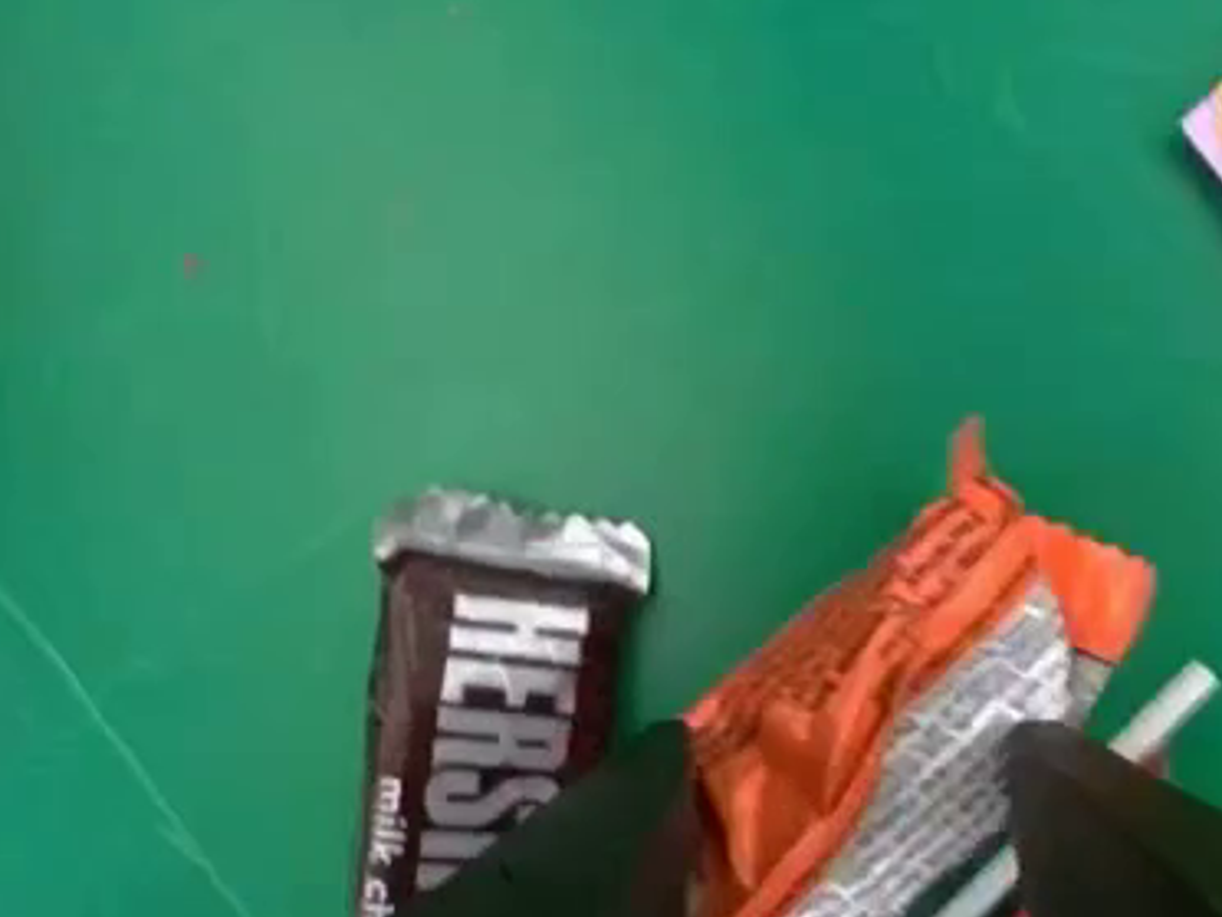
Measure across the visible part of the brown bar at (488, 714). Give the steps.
True size ≈ 2.7 cm
Edge pixels: (368, 707), (614, 722)
Size in pixels = √((614 − 368)² + (722 − 707)²) = 246 px
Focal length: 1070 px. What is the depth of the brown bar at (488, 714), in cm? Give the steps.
Distance = focal length × true size / size in pixels = 1070 × 2.7 / 246 = 11.7 cm
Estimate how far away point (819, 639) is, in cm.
11.1
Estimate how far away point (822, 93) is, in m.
0.123
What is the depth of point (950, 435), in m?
0.122
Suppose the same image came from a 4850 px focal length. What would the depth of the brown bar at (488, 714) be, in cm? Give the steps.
Distance = focal length × true size / size in pixels = 4850 × 2.7 / 246 = 53.2 cm
